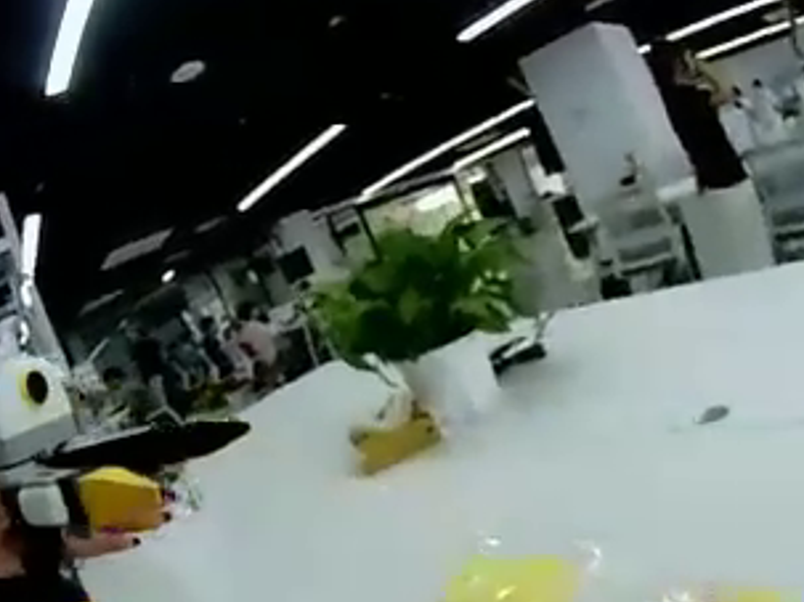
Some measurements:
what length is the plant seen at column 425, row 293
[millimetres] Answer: 343 mm
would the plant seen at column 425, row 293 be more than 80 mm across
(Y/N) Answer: Y
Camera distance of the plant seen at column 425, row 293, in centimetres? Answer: 85.2 cm
